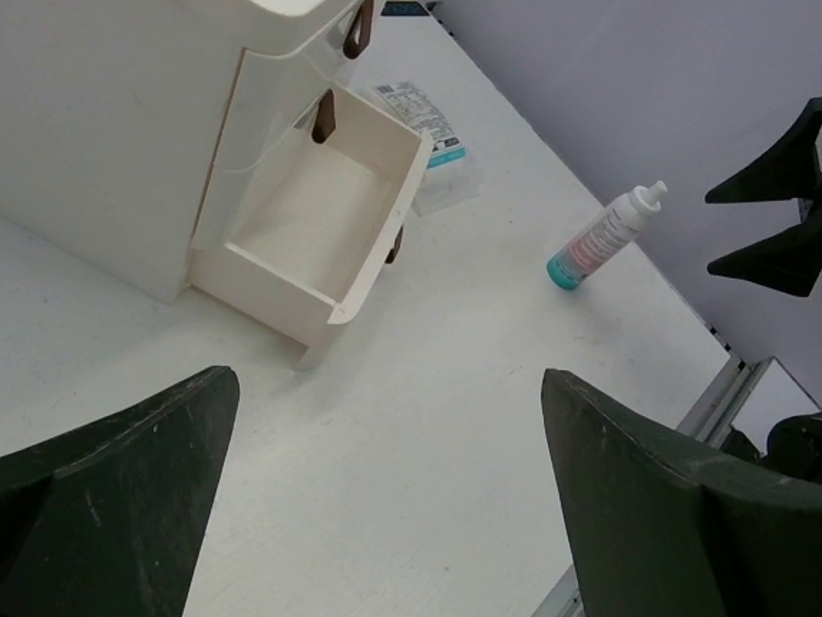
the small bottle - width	0.039m
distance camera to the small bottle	0.567m
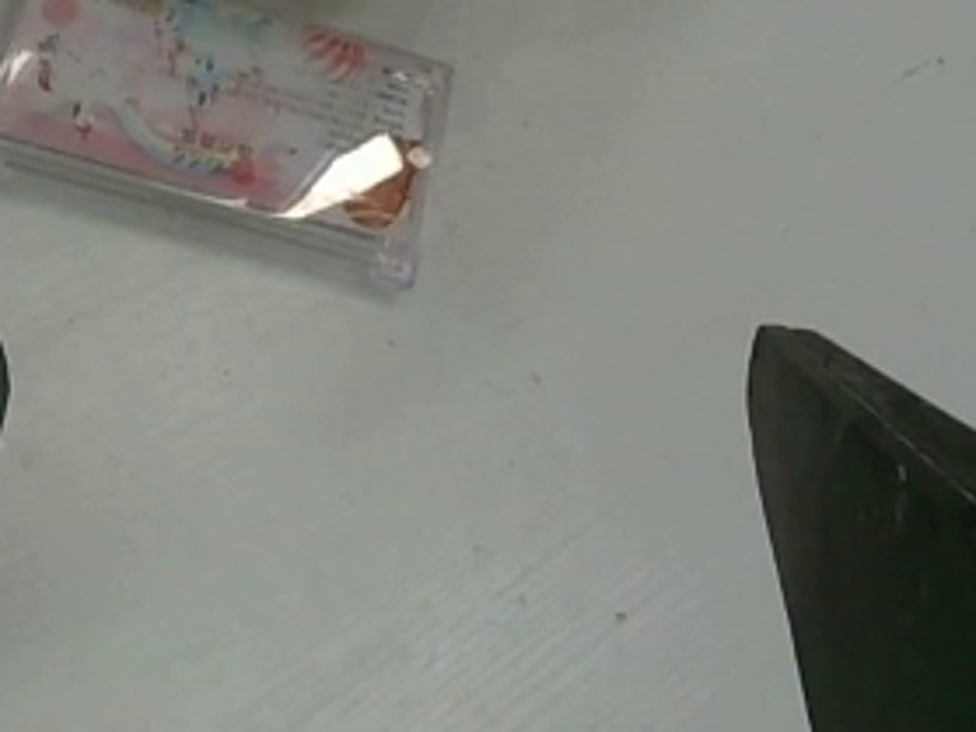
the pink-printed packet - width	0.055m
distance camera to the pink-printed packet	0.343m
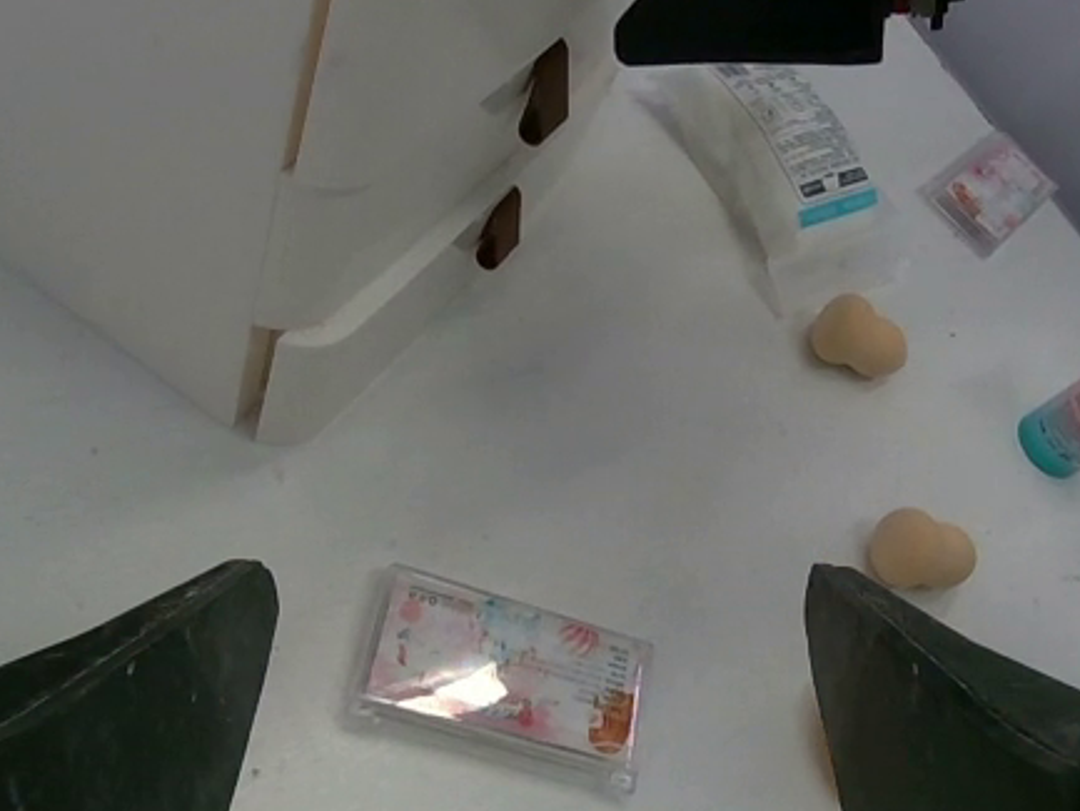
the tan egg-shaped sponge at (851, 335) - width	0.035m
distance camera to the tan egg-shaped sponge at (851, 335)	0.528m
